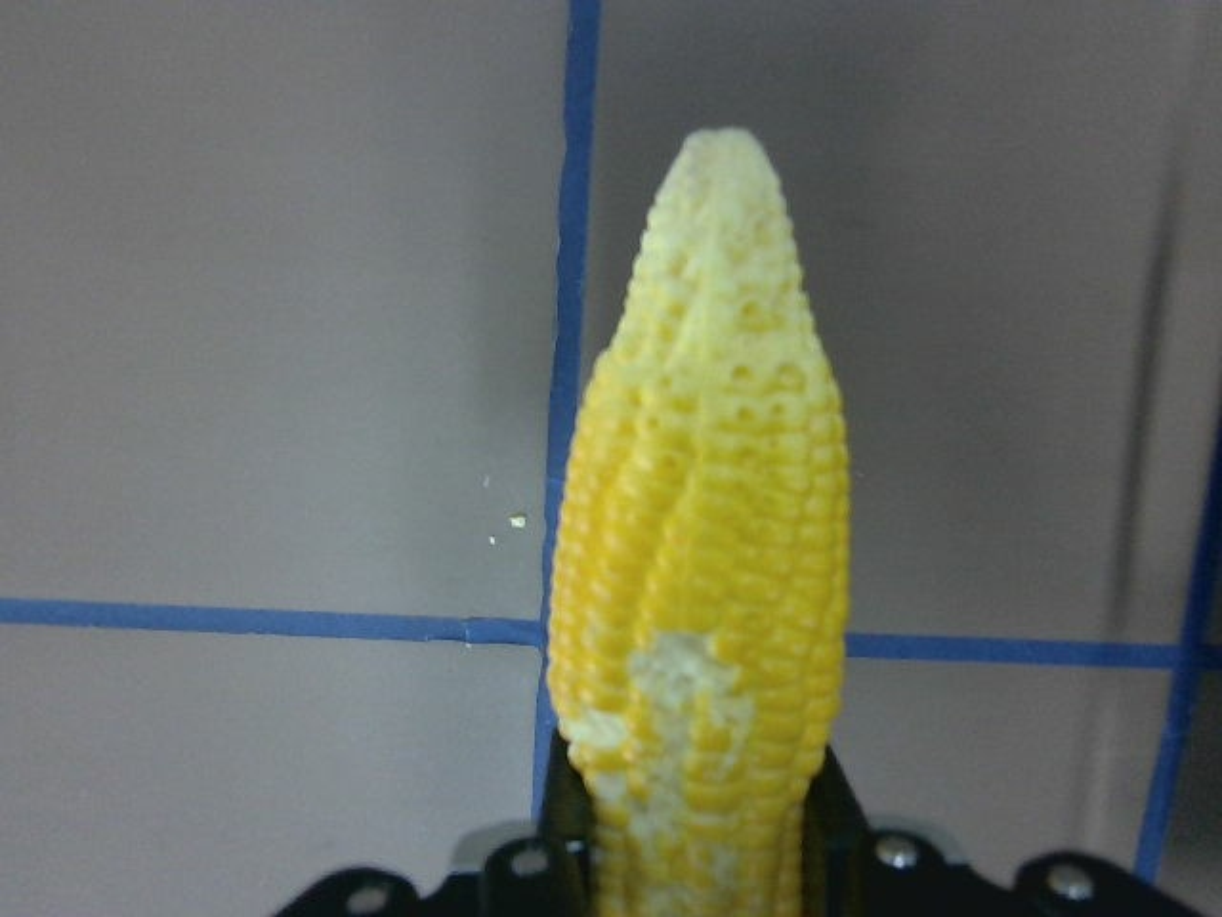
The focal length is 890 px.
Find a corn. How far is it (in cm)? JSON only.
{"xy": [701, 574], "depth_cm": 12.0}
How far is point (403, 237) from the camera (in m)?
0.304
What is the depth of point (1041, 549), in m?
0.331
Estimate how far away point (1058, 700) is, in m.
0.347
